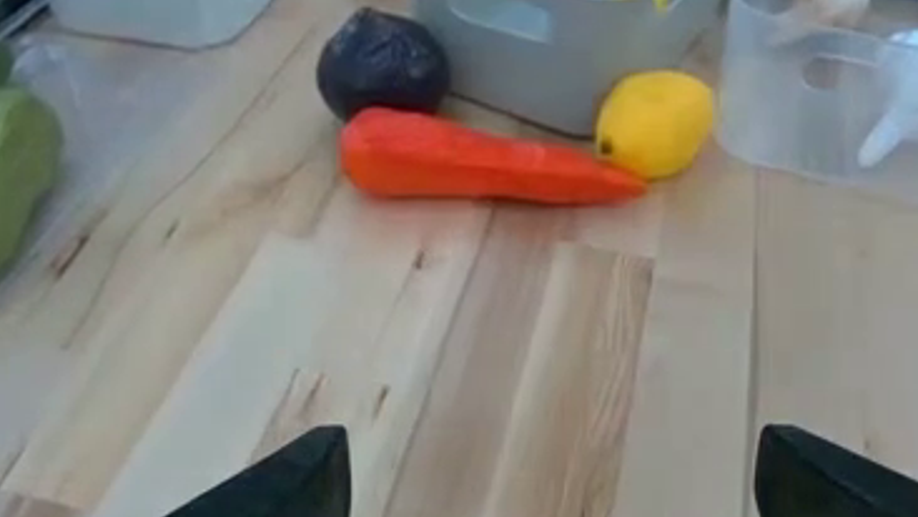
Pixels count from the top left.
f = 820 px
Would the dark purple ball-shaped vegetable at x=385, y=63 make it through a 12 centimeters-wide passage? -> Yep
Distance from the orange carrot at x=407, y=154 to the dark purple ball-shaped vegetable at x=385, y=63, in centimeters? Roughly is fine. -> ~5 centimeters
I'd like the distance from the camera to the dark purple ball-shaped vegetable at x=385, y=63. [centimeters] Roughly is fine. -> ~39 centimeters
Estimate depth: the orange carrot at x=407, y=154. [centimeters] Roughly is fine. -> ~37 centimeters
